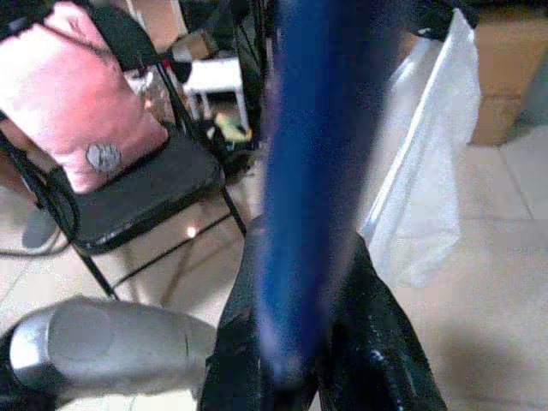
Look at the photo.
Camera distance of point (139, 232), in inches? 30.9 in from the camera.
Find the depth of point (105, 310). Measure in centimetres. 32.0 cm, roughly.
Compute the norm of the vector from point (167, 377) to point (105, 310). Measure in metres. approx 0.107 m
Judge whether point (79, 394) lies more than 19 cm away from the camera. yep
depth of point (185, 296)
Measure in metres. Roughly 1.086 m from the viewpoint.
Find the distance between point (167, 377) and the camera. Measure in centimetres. Maybe 36.6 cm.
